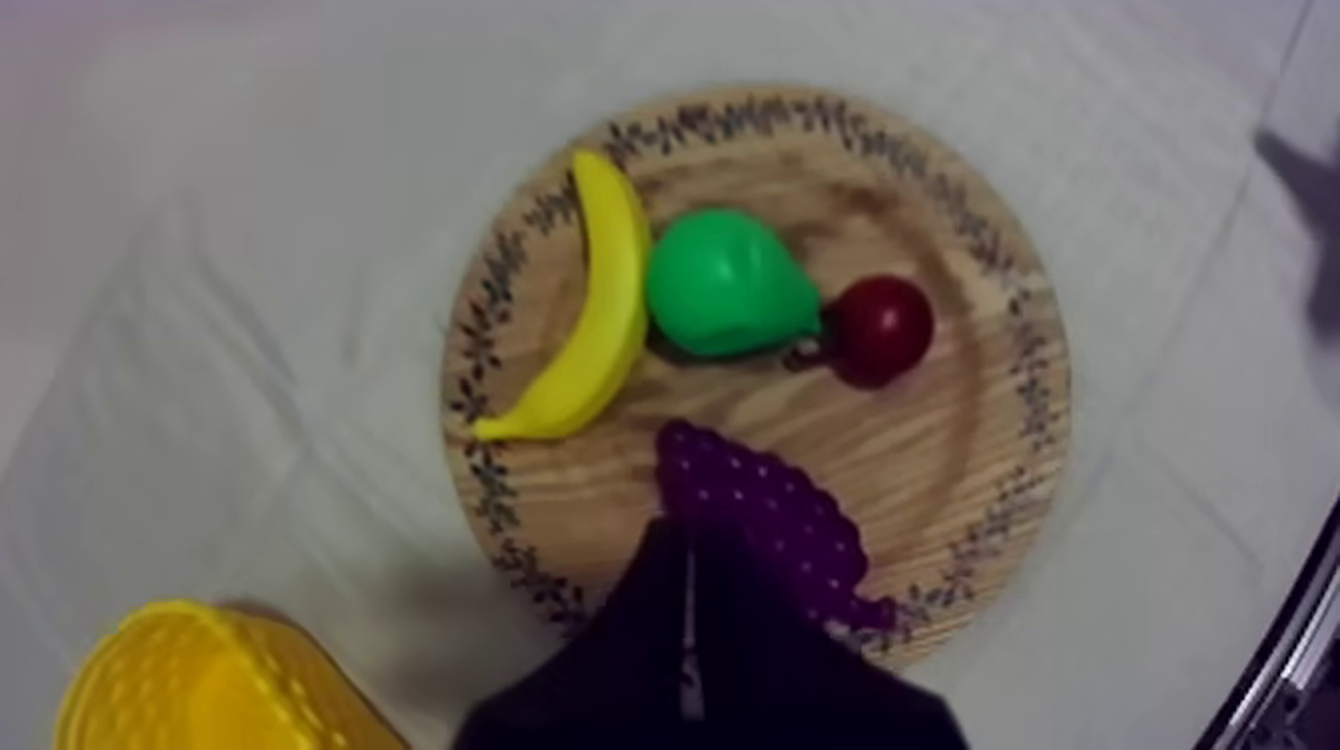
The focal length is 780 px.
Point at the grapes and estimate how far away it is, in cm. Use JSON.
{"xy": [768, 509], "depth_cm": 33.2}
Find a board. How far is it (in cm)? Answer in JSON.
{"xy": [996, 260], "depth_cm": 37.8}
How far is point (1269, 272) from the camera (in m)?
0.370
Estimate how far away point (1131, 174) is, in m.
0.387
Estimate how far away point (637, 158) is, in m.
0.404
